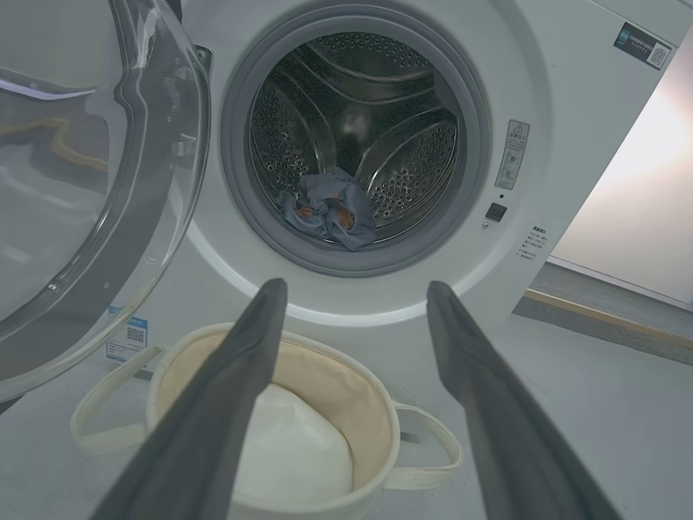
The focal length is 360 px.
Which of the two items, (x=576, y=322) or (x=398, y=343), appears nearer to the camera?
(x=398, y=343)

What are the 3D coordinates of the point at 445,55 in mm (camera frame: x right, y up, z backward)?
(108, 227, -376)

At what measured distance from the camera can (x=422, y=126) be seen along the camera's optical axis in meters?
0.745

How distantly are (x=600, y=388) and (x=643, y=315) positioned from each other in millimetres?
567

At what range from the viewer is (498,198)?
18.20 inches

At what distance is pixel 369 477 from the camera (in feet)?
1.460

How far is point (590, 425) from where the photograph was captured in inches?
34.87

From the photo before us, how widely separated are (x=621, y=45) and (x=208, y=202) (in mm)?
526

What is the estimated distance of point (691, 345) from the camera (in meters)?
1.317

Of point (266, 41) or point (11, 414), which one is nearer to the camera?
point (266, 41)

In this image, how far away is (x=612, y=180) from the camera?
4.562ft

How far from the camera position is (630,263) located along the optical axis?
158.0cm

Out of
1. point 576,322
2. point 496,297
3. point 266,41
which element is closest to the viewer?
point 266,41

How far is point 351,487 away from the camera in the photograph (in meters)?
0.483

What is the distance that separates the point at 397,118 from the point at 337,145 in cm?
13.9

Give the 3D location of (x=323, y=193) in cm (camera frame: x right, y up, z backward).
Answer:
(-3.6, 10.4, -54.4)

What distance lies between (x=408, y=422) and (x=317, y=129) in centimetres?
62.0

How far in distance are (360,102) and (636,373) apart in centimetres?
129.4

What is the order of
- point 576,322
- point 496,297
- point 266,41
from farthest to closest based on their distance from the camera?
point 576,322 > point 496,297 > point 266,41

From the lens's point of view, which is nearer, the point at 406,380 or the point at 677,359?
the point at 406,380

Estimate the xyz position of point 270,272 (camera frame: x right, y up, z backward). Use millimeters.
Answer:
(-115, -18, -541)

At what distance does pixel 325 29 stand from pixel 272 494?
0.558 meters

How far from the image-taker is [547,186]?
0.434 m
